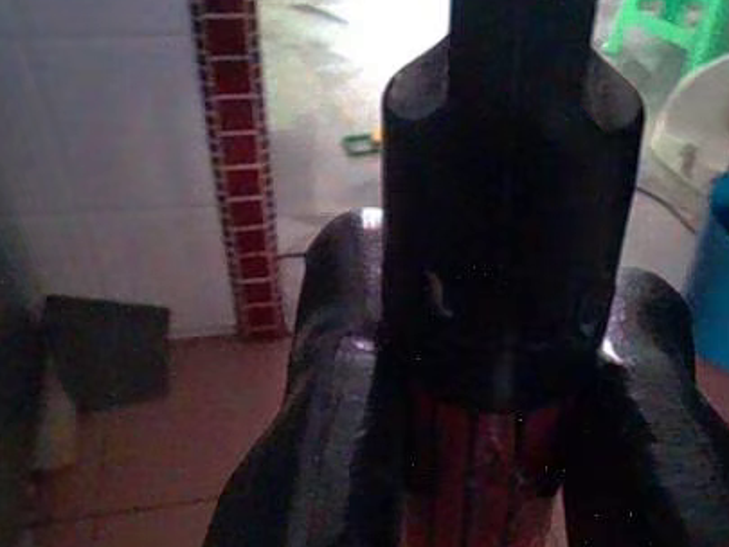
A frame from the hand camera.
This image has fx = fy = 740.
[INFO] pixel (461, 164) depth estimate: 6.1 centimetres.
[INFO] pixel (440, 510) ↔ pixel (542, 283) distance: 3.8 centimetres.
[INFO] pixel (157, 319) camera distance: 104.2 centimetres.
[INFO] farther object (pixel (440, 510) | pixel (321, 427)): Pixel (440, 510).
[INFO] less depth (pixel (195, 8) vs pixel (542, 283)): Pixel (542, 283).
